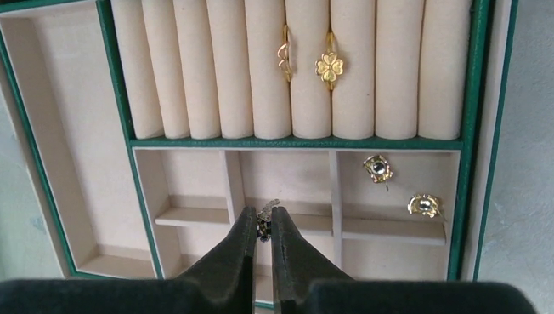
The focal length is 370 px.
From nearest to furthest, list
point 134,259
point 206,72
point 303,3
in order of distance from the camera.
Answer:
point 303,3
point 206,72
point 134,259

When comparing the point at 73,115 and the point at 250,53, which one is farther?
the point at 73,115

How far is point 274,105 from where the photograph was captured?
15.1 centimetres

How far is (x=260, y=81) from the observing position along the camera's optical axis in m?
0.149

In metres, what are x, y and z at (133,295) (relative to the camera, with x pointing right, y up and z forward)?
(-0.013, -0.012, 0.032)

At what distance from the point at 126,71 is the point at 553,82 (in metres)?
0.192

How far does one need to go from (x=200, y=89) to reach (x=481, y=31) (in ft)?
0.347

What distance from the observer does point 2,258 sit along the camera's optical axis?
0.340 m

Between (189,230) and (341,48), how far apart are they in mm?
124

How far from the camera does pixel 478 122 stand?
130 mm

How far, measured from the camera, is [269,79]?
14.8cm

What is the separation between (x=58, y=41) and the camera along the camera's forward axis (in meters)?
0.190

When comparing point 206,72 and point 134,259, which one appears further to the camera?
point 134,259

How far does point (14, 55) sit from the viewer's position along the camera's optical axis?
18.2cm

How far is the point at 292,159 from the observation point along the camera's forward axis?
16.8 cm

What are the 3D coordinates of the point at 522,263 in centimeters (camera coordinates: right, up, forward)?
(13.2, -5.7, 19.7)

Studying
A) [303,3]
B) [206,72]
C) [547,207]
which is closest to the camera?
[303,3]

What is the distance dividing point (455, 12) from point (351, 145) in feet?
0.184

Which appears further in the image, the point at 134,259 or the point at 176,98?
the point at 134,259

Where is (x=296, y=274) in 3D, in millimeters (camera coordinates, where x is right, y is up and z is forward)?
(4, -26, 80)

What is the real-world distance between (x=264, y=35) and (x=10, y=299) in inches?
5.01

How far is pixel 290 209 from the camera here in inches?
7.09

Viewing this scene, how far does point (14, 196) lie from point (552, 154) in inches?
14.94
